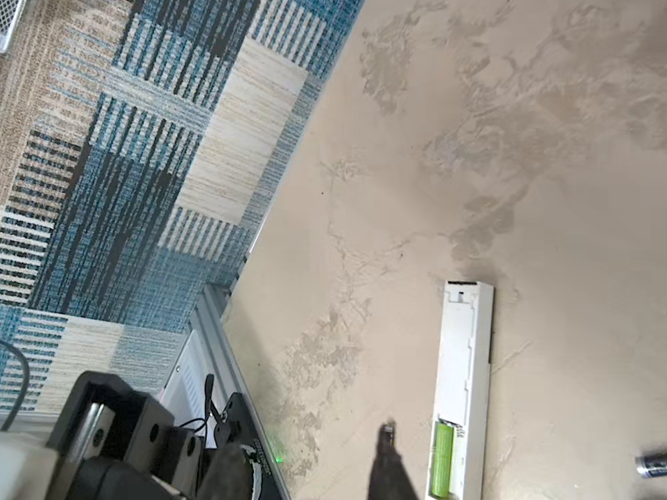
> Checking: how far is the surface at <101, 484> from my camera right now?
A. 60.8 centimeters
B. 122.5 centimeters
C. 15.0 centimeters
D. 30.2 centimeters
C
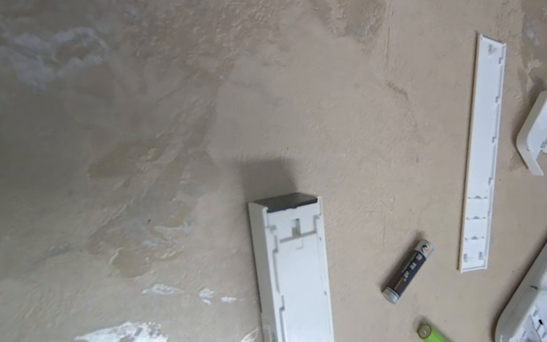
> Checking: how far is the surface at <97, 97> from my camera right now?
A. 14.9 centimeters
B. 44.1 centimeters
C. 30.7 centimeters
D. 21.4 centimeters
A
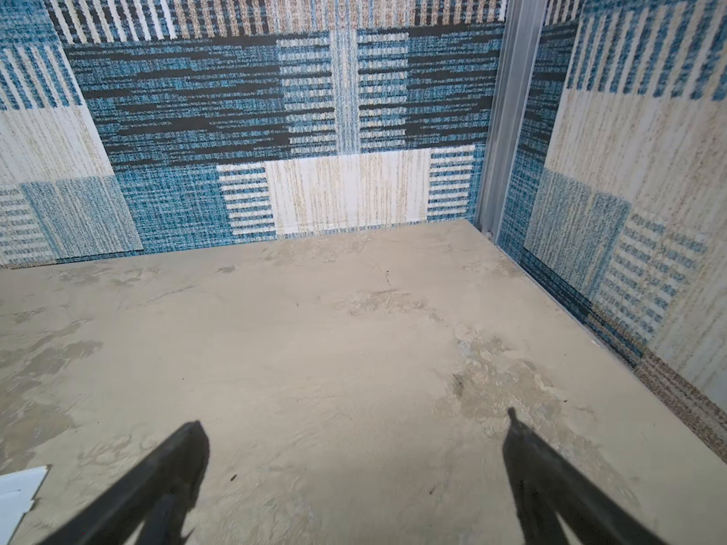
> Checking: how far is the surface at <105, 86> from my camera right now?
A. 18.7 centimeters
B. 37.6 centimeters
B
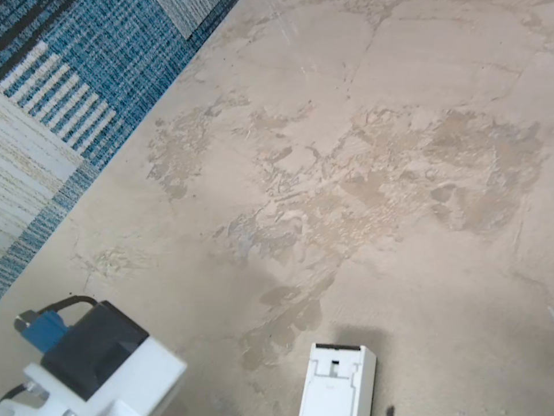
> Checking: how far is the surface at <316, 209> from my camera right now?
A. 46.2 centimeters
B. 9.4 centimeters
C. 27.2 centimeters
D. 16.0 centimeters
C
